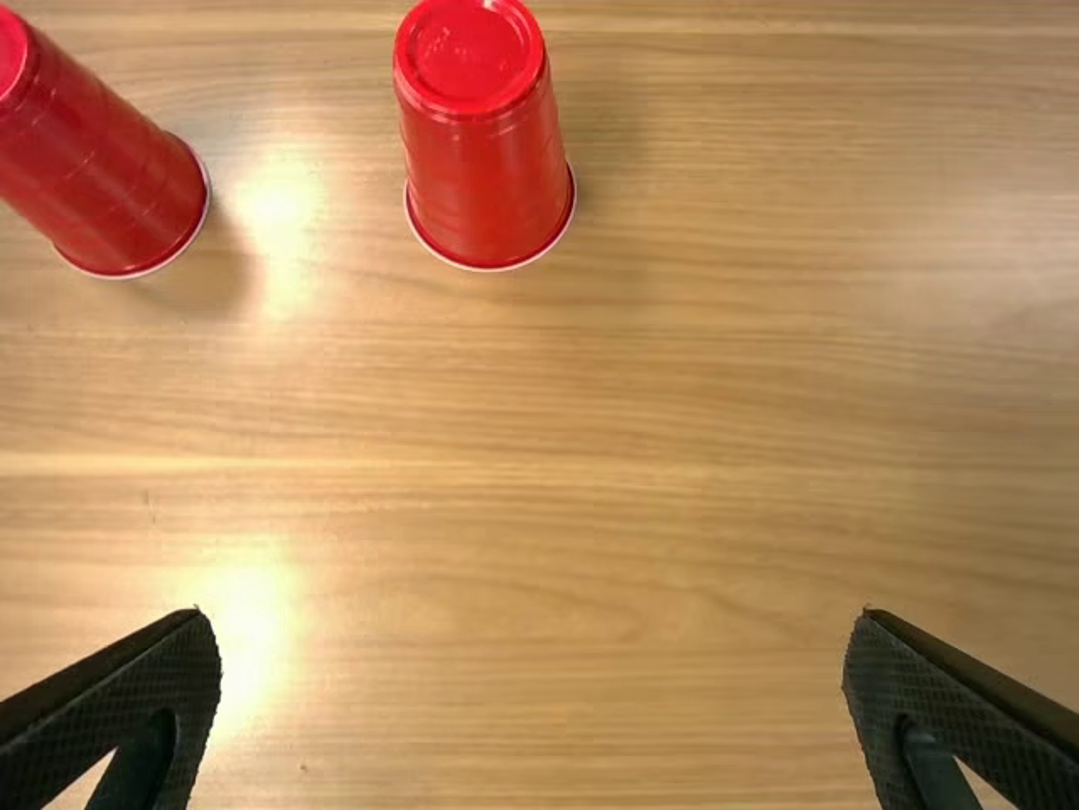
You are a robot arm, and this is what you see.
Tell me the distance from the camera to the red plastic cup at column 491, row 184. 11.7 in
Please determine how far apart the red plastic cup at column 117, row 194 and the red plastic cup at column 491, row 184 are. 7.5 in
